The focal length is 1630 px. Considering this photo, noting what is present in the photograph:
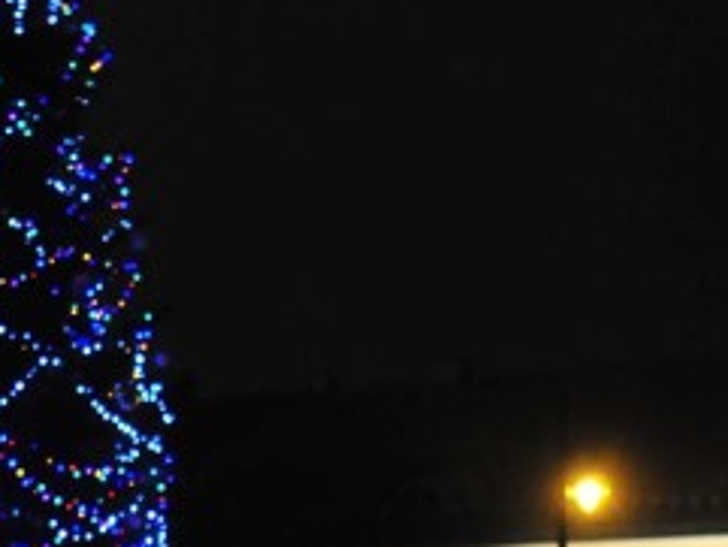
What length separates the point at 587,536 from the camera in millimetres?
29773

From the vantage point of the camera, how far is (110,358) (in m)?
13.6

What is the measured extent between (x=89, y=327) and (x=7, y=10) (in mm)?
3092

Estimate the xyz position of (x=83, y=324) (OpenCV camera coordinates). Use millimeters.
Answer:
(-2344, 424, 13524)

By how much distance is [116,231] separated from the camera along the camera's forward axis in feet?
46.2

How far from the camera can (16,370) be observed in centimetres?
1311

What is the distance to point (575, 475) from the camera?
32.0 m

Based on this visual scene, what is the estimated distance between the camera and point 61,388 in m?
13.3

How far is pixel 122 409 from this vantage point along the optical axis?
13.6 m

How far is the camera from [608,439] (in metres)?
33.3

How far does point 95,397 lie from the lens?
13398mm

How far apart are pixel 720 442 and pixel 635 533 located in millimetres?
3526

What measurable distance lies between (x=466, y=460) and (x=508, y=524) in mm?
3137

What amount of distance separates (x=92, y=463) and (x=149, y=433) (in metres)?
0.66

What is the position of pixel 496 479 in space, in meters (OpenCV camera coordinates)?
(2.60, 4.04, 32.27)

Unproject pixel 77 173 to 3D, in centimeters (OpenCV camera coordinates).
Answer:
(-246, -86, 1398)
